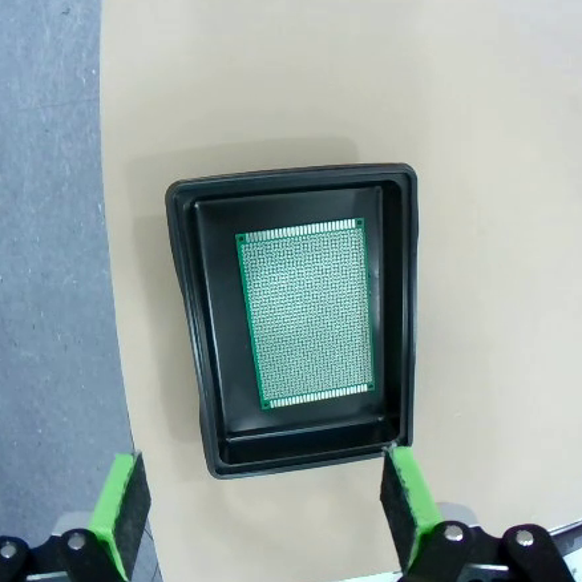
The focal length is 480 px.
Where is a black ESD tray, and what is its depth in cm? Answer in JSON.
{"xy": [247, 440], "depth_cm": 31.9}
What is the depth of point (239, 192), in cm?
25.1
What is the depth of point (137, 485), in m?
0.131
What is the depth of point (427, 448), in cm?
34.9
